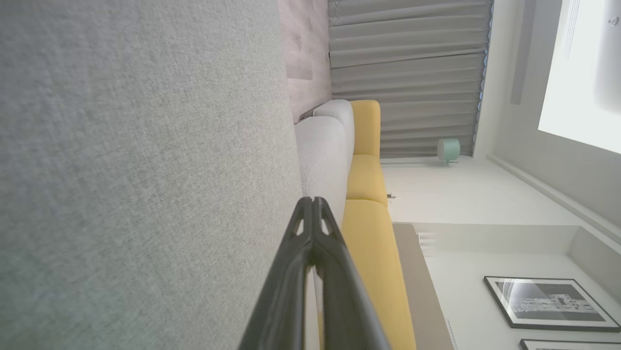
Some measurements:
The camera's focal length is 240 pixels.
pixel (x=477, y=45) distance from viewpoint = 2.96 metres
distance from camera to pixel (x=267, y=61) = 0.27 metres
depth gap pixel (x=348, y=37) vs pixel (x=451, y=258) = 1.24 metres
